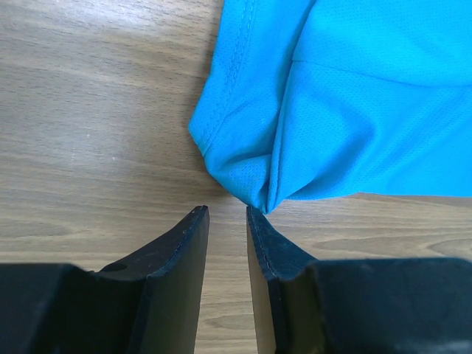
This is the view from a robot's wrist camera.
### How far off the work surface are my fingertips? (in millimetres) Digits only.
17

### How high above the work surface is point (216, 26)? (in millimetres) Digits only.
0

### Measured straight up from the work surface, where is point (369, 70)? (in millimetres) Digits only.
19

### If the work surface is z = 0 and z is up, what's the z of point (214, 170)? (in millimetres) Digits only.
16

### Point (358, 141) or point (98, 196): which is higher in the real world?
point (358, 141)

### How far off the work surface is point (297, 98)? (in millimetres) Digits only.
19

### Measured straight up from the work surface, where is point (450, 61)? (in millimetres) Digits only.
19

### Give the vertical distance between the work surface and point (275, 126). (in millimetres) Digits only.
16

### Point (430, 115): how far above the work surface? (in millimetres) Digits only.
21

